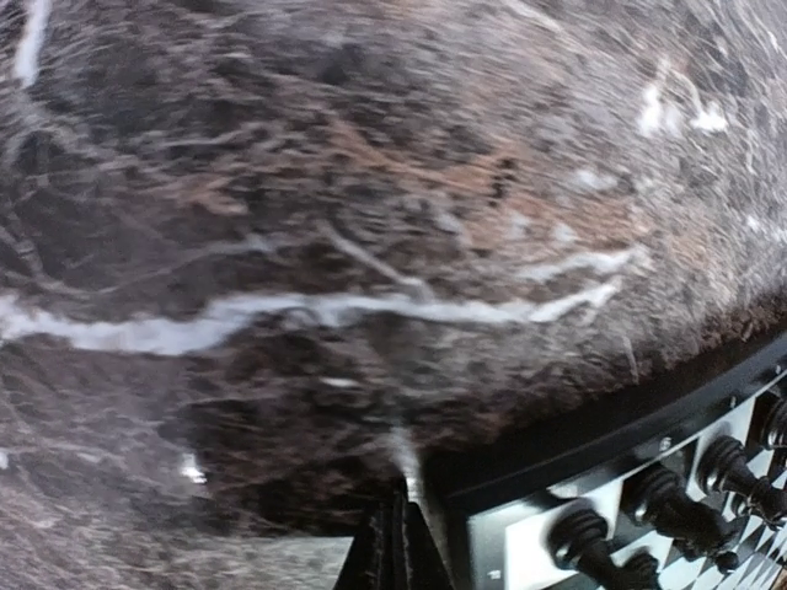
1. how far sideways is the black chessmen near x=722, y=472 from the tool tip
[cm] No need to be exact. Don't use digits.
ten centimetres to the right
